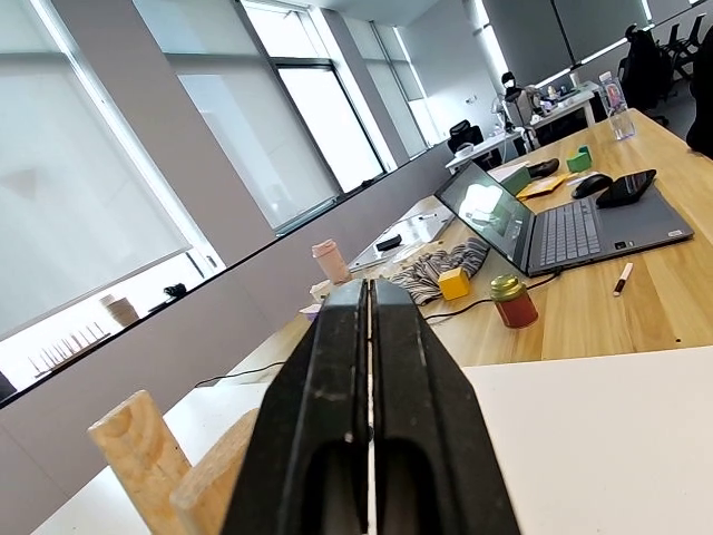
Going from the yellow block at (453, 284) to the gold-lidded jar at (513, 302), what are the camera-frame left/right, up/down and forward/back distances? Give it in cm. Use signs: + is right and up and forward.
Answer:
3.9, -2.4, -19.2
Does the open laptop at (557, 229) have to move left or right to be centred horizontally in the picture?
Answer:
left
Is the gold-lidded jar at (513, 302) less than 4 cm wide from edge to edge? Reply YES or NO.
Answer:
NO
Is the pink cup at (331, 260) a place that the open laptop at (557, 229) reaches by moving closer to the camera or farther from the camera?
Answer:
farther
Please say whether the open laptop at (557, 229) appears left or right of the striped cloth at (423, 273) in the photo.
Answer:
right
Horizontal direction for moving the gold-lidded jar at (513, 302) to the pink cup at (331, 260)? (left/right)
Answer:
left
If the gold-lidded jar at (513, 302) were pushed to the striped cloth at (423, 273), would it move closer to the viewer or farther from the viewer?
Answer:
farther
